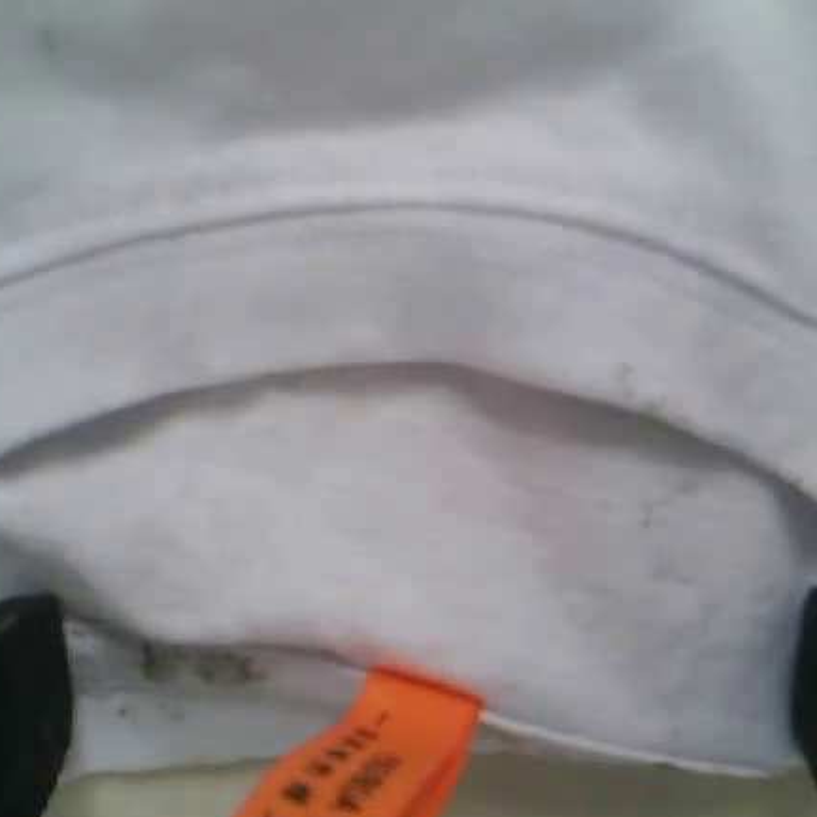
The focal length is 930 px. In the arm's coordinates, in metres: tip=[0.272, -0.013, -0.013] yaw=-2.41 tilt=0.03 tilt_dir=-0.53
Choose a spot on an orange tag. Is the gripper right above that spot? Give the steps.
Orange tag: pixel (399, 740)
Spot straight below the gripper: (436, 658)
Gap right in the picture ≈ -0.004 m
Gap up in the picture ≈ 0.001 m
Picture right, in the arm's axes = (cos(yaw), sin(yaw)) = (cos(-2.41), sin(-2.41)) = (-0.744, -0.668)
Picture up, in the arm's axes = (-sin(yaw), cos(yaw)) = (0.668, -0.744)
Move = gap right × picture right + gap up × picture up = -0.004 × (-0.744, -0.668) + 0.001 × (0.668, -0.744) = (0.004, 0.002) m
New position = tip + move = (0.272, -0.013) + (0.004, 0.002) = (0.276, -0.011) m
Length of the move = √(0.004² + 0.002²) = 0.004 m
Lined up (within 0.02 m)? 0.004 < 0.02, so yes
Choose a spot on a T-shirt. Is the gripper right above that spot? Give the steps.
T-shirt: pixel (483, 344)
Spot straight below the gripper: (436, 658)
Gap right in the picture ≈ 0.005 m
Gap up in the picture ≈ 0.040 m
Picture right, in the arm's axes = (cos(yaw), sin(yaw)) = (cos(-2.41), sin(-2.41)) = (-0.744, -0.668)
Picture up, in the arm's axes = (-sin(yaw), cos(yaw)) = (0.668, -0.744)
Move = gap right × picture right + gap up × picture up = 0.005 × (-0.744, -0.668) + 0.040 × (0.668, -0.744) = (0.023, -0.033) m
New position = tip + move = (0.272, -0.013) + (0.023, -0.033) = (0.295, -0.046) m
Length of the move = √(0.023² + (-0.033)²) = 0.040 m
Lined up (within 0.02 m)? 0.040 ≥ 0.02, so no
